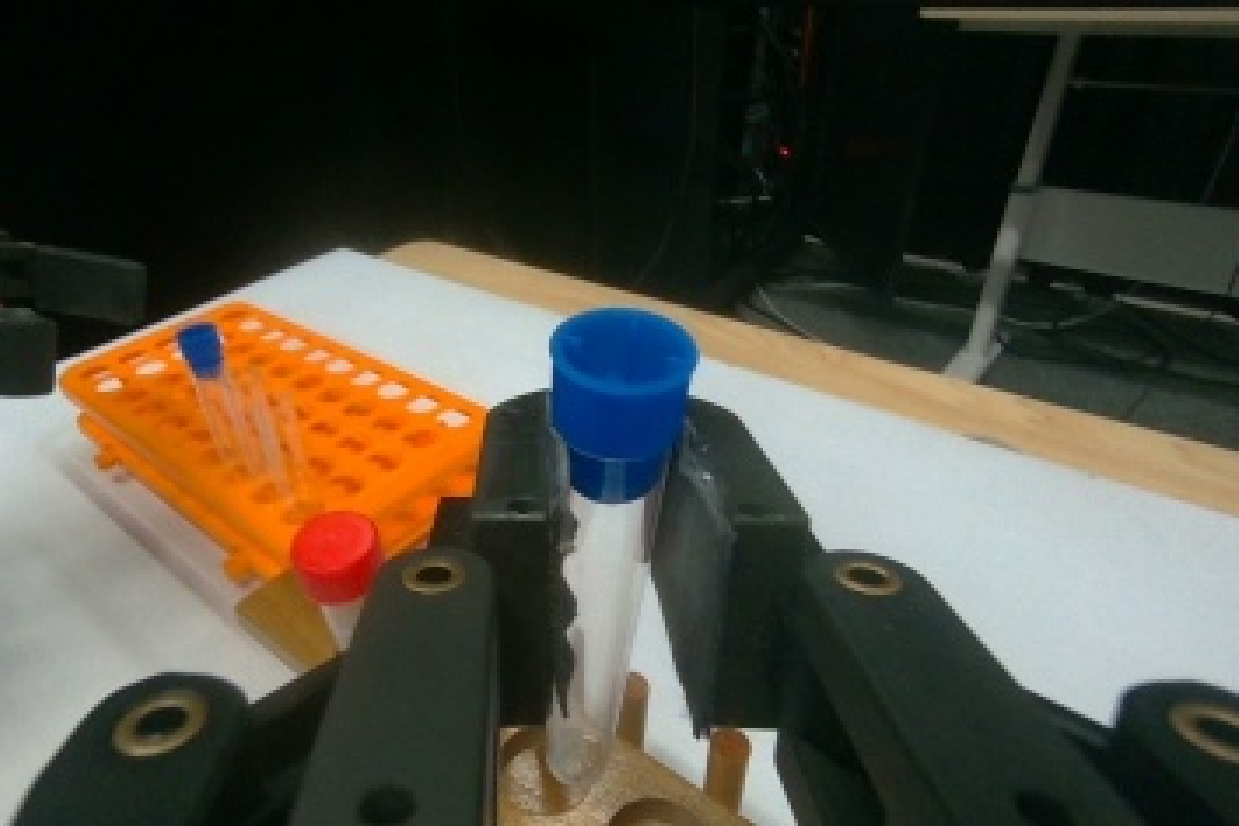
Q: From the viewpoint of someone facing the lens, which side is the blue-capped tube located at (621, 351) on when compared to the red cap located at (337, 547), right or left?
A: Left
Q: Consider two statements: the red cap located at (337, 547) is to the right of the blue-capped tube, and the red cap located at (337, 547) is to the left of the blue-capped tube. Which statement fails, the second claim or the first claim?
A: The first claim
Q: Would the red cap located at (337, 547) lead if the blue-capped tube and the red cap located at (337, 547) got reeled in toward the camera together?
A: No
